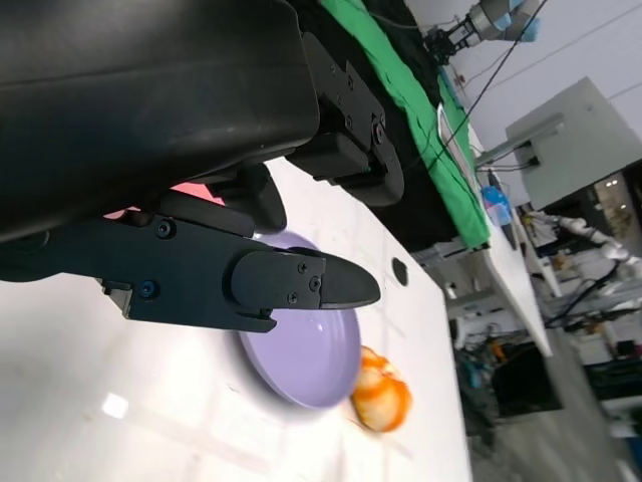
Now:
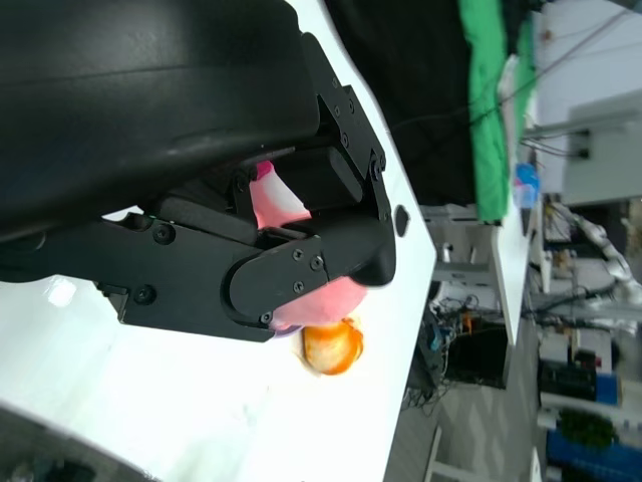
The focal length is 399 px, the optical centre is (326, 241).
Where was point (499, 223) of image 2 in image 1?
[486, 245]
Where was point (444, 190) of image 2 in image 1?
[427, 233]
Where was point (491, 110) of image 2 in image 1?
[440, 153]
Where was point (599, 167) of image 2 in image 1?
[551, 168]
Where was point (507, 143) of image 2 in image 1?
[465, 174]
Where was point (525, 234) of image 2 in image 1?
[514, 248]
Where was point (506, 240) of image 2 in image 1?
[499, 259]
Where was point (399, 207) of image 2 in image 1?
[394, 259]
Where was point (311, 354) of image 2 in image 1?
[366, 416]
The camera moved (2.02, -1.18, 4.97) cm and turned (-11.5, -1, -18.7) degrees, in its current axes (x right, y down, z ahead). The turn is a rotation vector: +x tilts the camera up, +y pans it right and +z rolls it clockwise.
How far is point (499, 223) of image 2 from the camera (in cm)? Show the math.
In image 1: (486, 245)
Lens distortion: small
Without the rotation = (486, 245) rotated by (11.5, 1, 18.7) degrees = (498, 219)
Parallax in y = 219 - 223 = -4 px, too small to triangulate
Depth by eye ~ 116.9 cm
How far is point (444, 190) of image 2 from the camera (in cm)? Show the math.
In image 1: (427, 233)
Lens distortion: small
Without the rotation = (427, 233) rotated by (11.5, 1, 18.7) degrees = (446, 188)
Parallax in x = 446 - 444 = 2 px, too small to triangulate
Depth by eye ~ 110.6 cm
